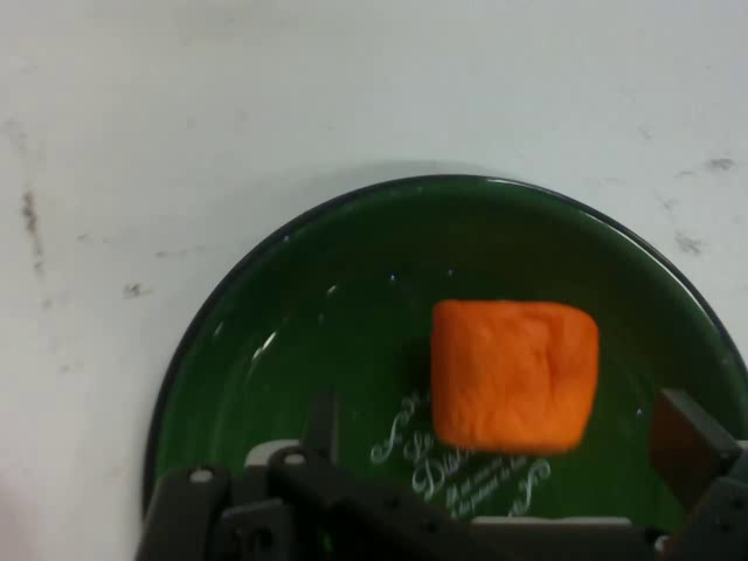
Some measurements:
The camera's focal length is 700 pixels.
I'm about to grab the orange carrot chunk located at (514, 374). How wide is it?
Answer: I'd estimate 5.9 cm.
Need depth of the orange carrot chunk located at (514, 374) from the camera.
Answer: Depth: 24.4 cm.
